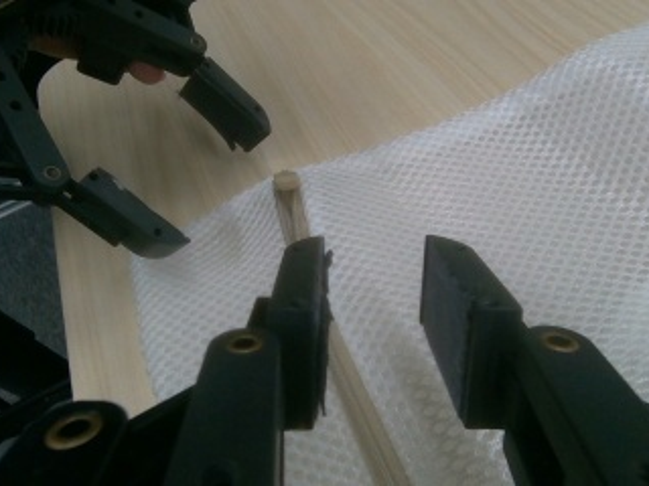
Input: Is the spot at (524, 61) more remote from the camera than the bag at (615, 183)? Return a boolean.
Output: true
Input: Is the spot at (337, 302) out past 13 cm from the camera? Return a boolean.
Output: true
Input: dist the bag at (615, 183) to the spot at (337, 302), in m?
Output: around 0.117 m
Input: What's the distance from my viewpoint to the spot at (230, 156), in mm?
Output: around 221 mm
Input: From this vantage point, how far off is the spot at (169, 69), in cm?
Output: around 18.3 cm
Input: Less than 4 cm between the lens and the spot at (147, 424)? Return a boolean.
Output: false
